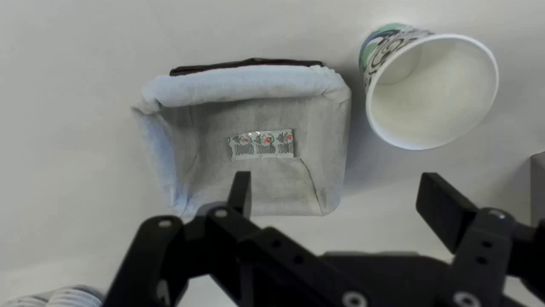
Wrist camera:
**What distance is the spot at column 30, row 28 from the camera at?
1) 157 mm 2) 79 mm 3) 309 mm**
3) 309 mm

**Can you measure the spot at column 87, row 230 to the spot at column 167, row 94?
1) 339 mm 2) 206 mm 3) 558 mm 4) 919 mm**
1) 339 mm

**Measure the spot at column 419, row 136 to the spot at column 30, row 28, straight line.
1) 379 mm 2) 716 mm 3) 1354 mm**
1) 379 mm

**Need the farther of the spot at column 167, row 94 and the spot at column 87, row 230 from the camera.
1) the spot at column 87, row 230 2) the spot at column 167, row 94**
1) the spot at column 87, row 230

